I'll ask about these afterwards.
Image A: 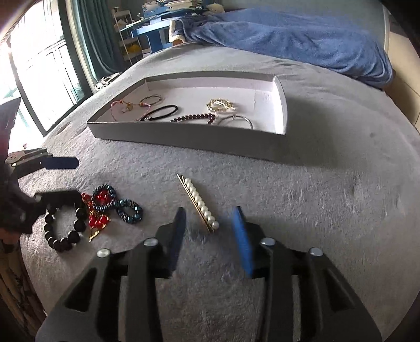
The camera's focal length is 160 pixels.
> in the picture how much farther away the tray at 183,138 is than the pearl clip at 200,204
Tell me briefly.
Approximately 3.9 centimetres.
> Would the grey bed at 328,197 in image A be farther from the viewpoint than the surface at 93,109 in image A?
No.
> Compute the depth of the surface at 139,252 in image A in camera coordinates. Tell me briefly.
Approximately 6.6 centimetres.
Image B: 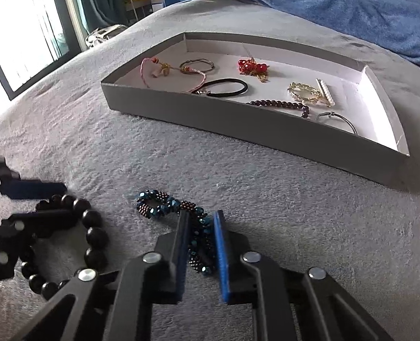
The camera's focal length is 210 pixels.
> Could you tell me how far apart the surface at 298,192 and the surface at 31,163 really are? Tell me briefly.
Approximately 26.0 centimetres.
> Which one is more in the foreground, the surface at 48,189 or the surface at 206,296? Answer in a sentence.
The surface at 206,296 is in front.
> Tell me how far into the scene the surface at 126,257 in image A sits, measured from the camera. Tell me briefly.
Approximately 6.6 centimetres.
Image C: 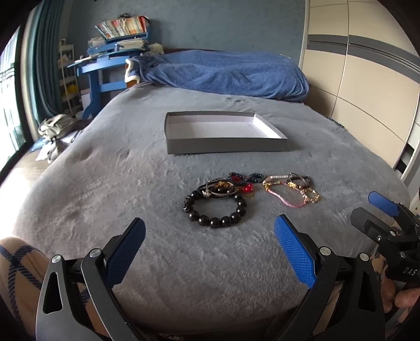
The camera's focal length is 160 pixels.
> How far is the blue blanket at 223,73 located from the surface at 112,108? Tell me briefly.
Estimated: 79.4 centimetres.
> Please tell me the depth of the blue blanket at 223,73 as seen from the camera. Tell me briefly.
Approximately 98.8 centimetres.
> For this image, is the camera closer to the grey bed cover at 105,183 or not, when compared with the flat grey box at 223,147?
Yes.
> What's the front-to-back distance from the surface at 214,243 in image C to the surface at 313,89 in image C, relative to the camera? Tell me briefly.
Roughly 130.8 centimetres.
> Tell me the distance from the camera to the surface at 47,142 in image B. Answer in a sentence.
The surface at 47,142 in image B sits about 19.0 centimetres away.
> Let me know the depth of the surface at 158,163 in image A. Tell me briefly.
About 17.7 centimetres from the camera.
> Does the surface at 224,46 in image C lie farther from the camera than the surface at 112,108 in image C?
Yes.
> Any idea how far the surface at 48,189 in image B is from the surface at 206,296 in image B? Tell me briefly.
approx 14.5 centimetres
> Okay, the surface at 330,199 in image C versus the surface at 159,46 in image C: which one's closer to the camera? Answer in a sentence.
The surface at 330,199 in image C is in front.
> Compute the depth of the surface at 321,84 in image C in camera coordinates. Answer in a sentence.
Its depth is about 134.1 centimetres.
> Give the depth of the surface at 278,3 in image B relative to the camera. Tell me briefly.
66.3 centimetres or so.
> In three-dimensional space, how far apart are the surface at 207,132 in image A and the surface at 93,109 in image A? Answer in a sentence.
The distance is about 37.1 centimetres.
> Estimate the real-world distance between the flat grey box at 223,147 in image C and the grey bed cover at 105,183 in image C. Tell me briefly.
~24.8 centimetres
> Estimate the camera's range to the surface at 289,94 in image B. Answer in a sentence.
That's 21.3 centimetres.
